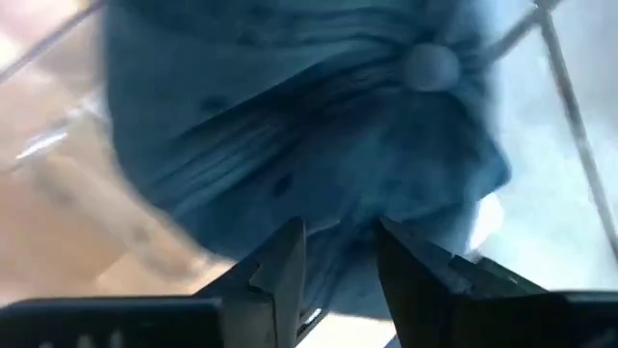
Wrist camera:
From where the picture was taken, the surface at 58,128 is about 19.7 centimetres away.
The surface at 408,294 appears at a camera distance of 7.8 centimetres.
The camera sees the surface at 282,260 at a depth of 7.2 centimetres.
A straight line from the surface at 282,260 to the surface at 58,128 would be 20.5 centimetres long.
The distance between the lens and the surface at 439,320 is 6.3 centimetres.
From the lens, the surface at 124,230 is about 22.6 centimetres away.
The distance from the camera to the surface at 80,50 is 19.2 centimetres.
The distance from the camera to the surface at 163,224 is 23.6 centimetres.
